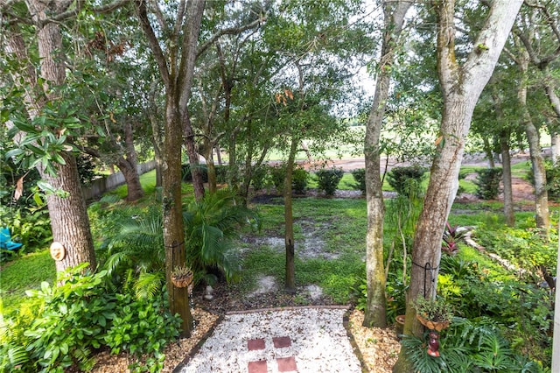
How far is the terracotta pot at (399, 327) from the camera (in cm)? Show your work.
Endpoints: (399, 315), (399, 337)
Physical size ≈ 23.9 cm
Apparent size = 337 - 315 = 22 px
Focal length ≈ 290 px
Distance from the camera = focal length · physical size / apparent size = 290 · 23.9 / 22 = 315.0 cm
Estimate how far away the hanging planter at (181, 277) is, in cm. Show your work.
Endpoints: (170, 277), (193, 277)
Physical size ≈ 23.9 cm
Apparent size = 193 - 170 = 23 px
Distance from the camera = focal length · physical size / apparent size = 290 · 23.9 / 23 = 301.3 cm
